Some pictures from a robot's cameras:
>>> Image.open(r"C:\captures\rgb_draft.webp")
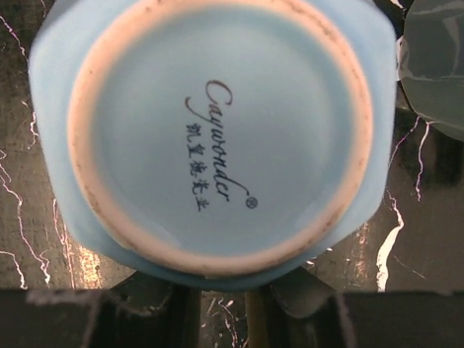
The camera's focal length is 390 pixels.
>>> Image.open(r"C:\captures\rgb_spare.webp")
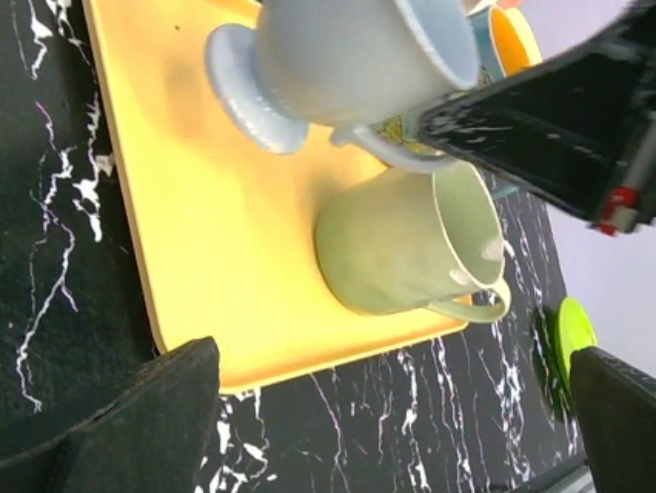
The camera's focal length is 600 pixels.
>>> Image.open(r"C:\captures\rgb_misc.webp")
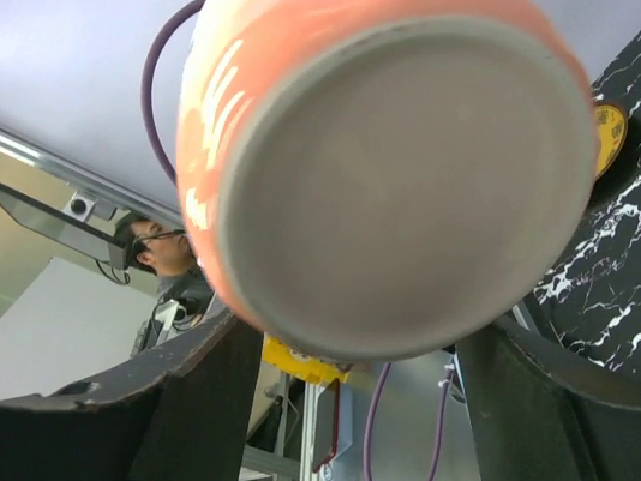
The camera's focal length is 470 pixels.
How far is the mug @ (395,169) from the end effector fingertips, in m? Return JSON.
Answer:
{"result_m": 0.081}
